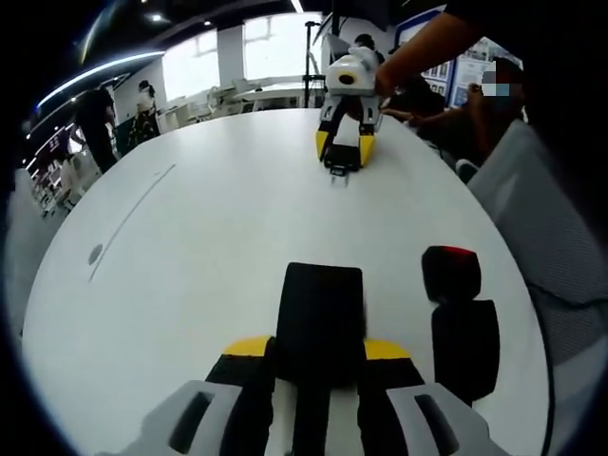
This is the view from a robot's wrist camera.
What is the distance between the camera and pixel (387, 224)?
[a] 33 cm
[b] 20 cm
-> b
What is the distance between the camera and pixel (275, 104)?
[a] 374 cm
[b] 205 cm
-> b
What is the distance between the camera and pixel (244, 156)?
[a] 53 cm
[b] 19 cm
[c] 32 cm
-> c
